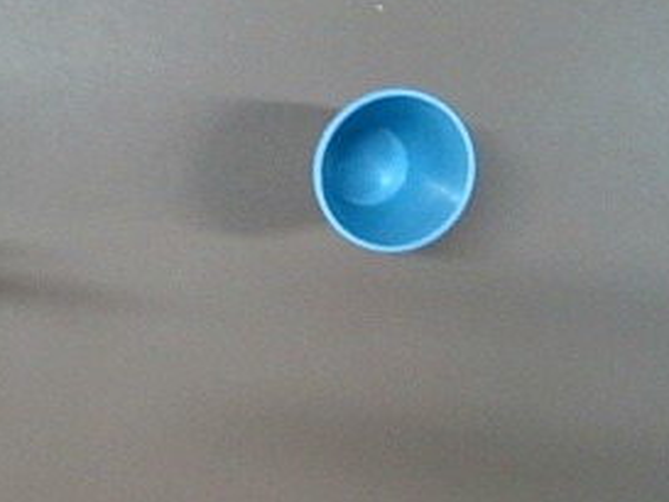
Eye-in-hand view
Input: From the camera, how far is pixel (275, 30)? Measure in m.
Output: 0.572 m from the camera.
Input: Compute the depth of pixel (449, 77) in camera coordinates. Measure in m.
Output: It's about 0.588 m away.
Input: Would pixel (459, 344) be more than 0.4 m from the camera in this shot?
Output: Yes.
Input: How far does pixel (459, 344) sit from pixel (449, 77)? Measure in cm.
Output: My estimate is 16.2 cm.
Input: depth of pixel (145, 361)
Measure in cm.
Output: Roughly 58.5 cm.
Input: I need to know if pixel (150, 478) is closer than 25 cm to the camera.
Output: No.
